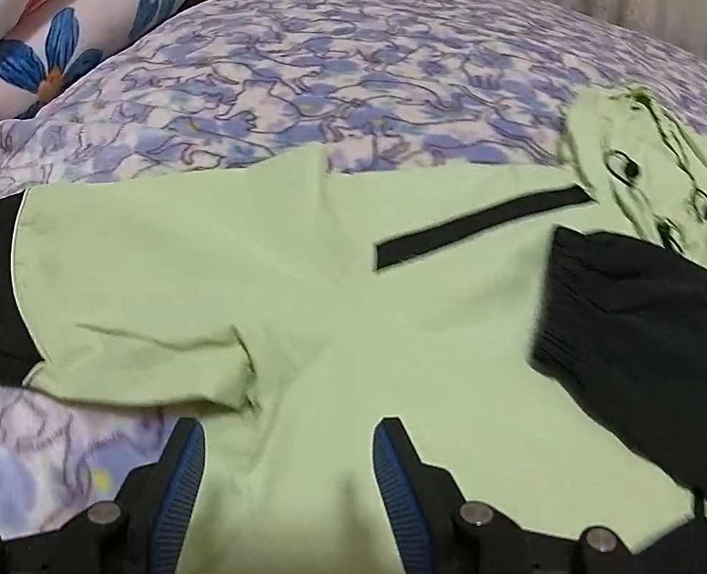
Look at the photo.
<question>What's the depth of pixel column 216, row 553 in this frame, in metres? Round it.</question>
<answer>0.15 m.</answer>
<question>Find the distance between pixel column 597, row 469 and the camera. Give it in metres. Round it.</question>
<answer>0.19 m.</answer>
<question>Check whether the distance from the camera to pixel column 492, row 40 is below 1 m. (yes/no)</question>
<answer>Yes.</answer>
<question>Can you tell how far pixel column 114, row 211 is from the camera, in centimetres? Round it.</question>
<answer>30 cm.</answer>
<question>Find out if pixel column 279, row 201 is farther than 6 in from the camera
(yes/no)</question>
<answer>Yes.</answer>
